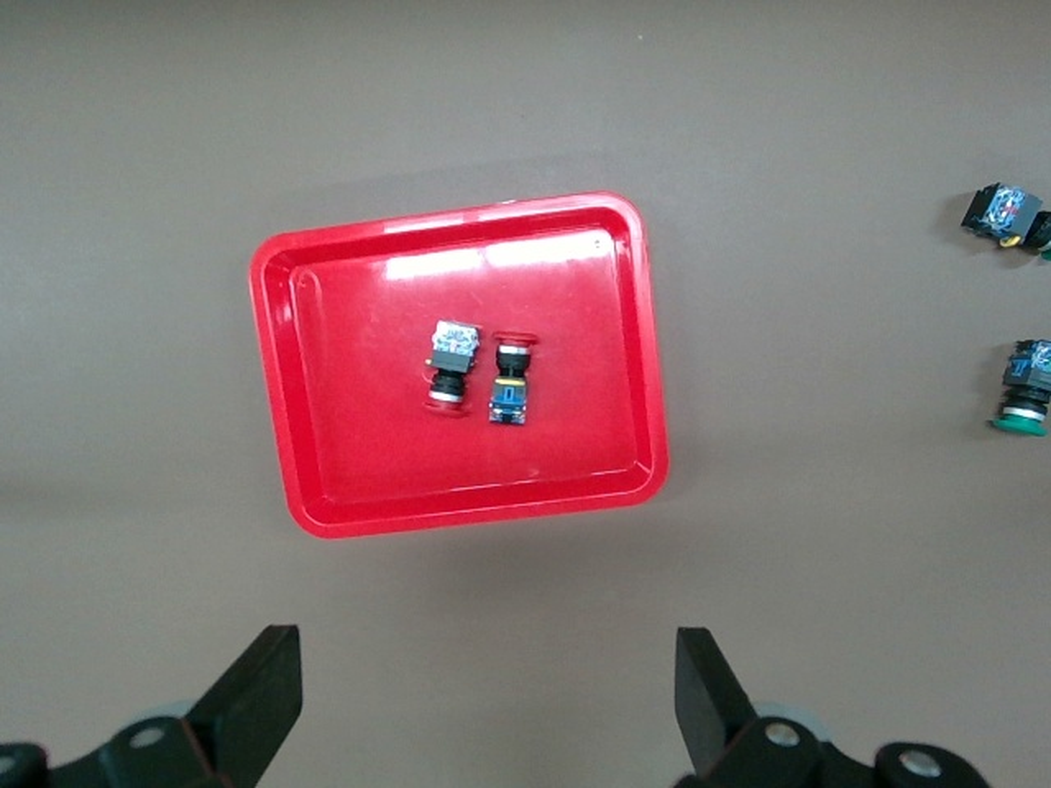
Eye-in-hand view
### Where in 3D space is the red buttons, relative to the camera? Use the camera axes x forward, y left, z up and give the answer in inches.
[21.2, 2.6, 1.1]

